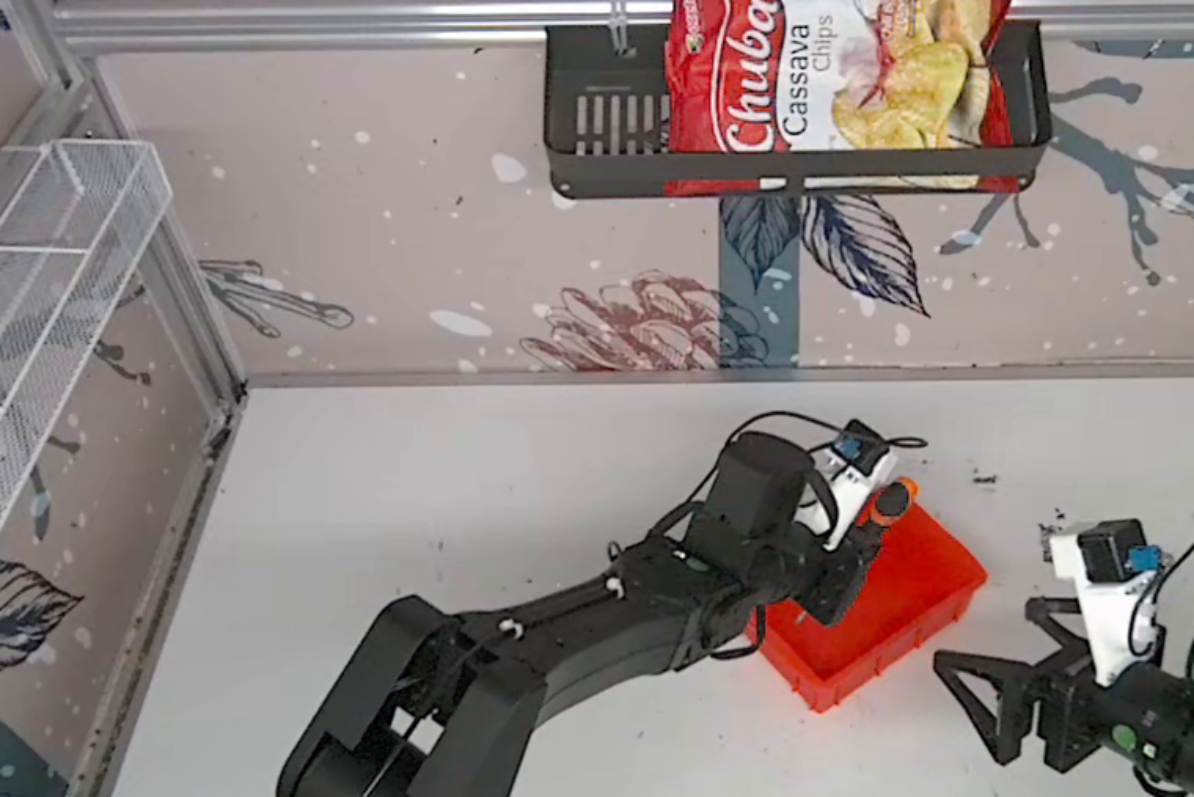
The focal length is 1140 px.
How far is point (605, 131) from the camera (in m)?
0.950
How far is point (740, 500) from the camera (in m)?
0.756
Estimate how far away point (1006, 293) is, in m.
1.210
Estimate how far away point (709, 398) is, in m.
1.216
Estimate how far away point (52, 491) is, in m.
0.973
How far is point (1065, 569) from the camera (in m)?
0.675
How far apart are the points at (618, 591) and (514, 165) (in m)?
0.572
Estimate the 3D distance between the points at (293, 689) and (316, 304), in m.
0.427
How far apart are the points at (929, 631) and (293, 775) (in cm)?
60.7
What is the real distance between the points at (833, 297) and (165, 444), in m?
0.713
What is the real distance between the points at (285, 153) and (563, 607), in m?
0.661
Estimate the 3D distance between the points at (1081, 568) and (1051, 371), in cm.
65.6
